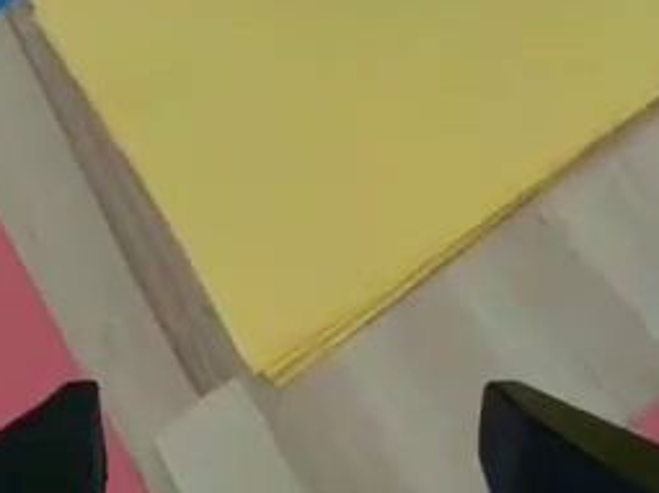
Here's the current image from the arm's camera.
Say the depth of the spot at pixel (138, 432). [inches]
roughly 12.9 in
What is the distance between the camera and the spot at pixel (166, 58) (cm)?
roughly 37.4 cm
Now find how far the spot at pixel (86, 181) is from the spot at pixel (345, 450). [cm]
roughly 16.9 cm
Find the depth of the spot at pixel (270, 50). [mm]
roughly 360 mm
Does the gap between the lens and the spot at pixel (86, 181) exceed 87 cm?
nope
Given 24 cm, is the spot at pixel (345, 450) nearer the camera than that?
nope
